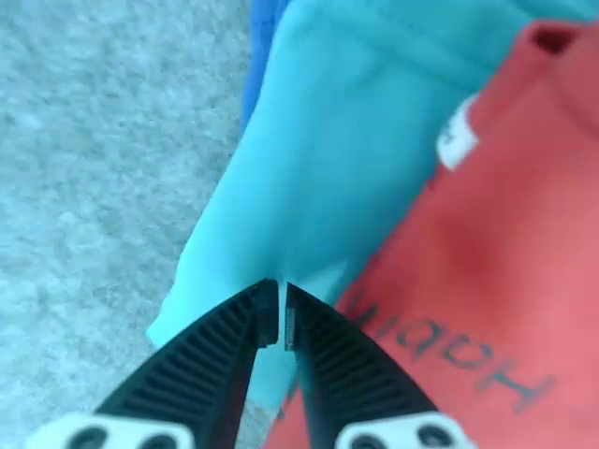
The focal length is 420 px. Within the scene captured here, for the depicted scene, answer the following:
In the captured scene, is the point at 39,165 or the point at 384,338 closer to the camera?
the point at 384,338

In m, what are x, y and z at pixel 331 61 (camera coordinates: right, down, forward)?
(0.007, -0.052, 0.135)

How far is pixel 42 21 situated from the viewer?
14.1 centimetres

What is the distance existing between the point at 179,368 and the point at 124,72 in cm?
10.7

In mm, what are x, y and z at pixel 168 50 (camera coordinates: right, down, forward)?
(-48, -60, 144)

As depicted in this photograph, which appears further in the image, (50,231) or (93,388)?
(93,388)

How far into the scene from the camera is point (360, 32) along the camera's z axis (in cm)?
13.2

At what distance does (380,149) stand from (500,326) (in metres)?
0.07

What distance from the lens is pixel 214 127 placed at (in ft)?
0.51

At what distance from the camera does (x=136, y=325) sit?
19.3cm

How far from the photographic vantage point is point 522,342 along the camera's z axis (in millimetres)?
114

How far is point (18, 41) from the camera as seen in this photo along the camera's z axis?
0.14 metres

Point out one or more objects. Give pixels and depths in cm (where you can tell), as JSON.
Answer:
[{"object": "teal shirt", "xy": [327, 140], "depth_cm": 14.4}, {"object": "blue shirt", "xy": [265, 38], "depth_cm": 14.0}, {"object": "red shirt", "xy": [506, 235]}]

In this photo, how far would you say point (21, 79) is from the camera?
0.15 meters

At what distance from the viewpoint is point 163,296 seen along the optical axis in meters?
0.19

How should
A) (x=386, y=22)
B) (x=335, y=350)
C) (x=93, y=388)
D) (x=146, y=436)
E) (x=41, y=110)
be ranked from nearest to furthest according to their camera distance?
(x=146, y=436)
(x=335, y=350)
(x=386, y=22)
(x=41, y=110)
(x=93, y=388)

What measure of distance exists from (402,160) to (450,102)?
2.4 cm

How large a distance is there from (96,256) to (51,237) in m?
0.02
